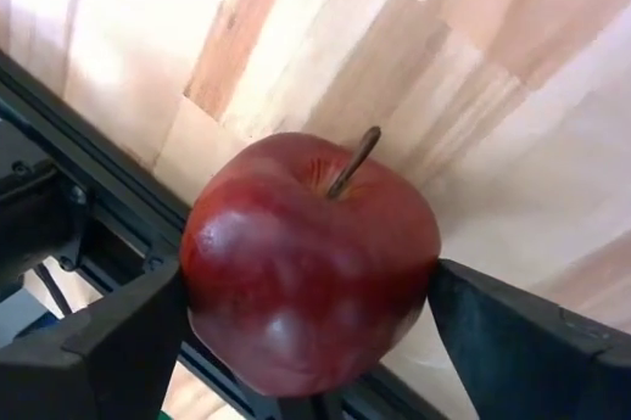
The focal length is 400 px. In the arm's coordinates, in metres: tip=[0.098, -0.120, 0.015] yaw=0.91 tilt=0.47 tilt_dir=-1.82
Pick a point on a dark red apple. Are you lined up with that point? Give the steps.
Dark red apple: pixel (308, 262)
Going straight down, the gripper lands at: (311, 273)
Gap right in the picture ≈ 0.005 m
Gap up in the picture ≈ 0.018 m
Picture right, in the arm's axes = (cos(yaw), sin(yaw)) = (cos(0.91), sin(0.91)) = (0.614, 0.790)
Picture up, in the arm's axes = (-sin(yaw), cos(yaw)) = (-0.790, 0.614)
Move = gap right · picture right + gap up · picture up = 0.005 · (0.614, 0.790) + 0.018 · (-0.790, 0.614) = (-0.011, 0.015) m
New position = tip + move = (0.098, -0.120) + (-0.011, 0.015) = (0.087, -0.105) m
Distance to move = √((-0.011)² + 0.015²) = 0.019 m
Lined up (within 0.02 m)? 0.019 < 0.02, so yes
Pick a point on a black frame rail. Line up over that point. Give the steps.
Black frame rail: pixel (113, 238)
Going straight down, the gripper lands at: (311, 273)
Gap right in the picture ≈ -0.098 m
Gap up in the picture ≈ -0.028 m (measured in the arm's xy plane; from this camera angle, the point appears above the landing spot)
Picture right, in the arm's axes = (cos(yaw), sin(yaw)) = (cos(0.91), sin(0.91)) = (0.614, 0.790)
Picture up, in the arm's axes = (-sin(yaw), cos(yaw)) = (-0.790, 0.614)
Move = gap right · picture right + gap up · picture up = -0.098 · (0.614, 0.790) + (-0.028) · (-0.790, 0.614) = (-0.038, -0.095) m
New position = tip + move = (0.098, -0.120) + (-0.038, -0.095) = (0.060, -0.215) m
Distance to move = √((-0.038)² + (-0.095)²) = 0.102 m
Lined up already (within 0.02 m)? 0.102 ≥ 0.02, so no
